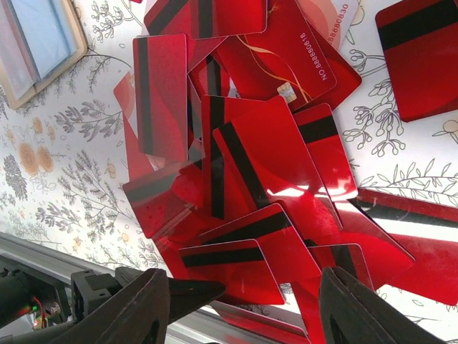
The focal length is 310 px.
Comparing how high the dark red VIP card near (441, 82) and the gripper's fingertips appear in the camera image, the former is higher.
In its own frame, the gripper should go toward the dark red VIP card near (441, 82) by 9 centimetres right and 5 centimetres up.
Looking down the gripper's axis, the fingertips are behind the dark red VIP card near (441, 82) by 7 centimetres.
